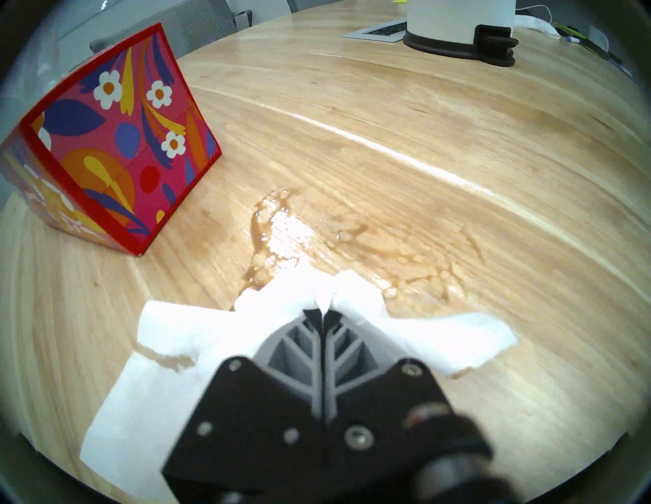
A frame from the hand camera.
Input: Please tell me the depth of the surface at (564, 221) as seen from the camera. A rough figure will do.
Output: About 13cm.
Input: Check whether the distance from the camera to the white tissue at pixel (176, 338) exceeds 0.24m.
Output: no
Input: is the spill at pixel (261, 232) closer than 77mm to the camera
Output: no
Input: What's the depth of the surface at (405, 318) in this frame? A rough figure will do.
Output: Close to 12cm.
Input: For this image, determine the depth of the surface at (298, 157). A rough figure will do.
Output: 20cm.
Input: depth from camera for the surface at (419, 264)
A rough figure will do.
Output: 13cm from the camera.
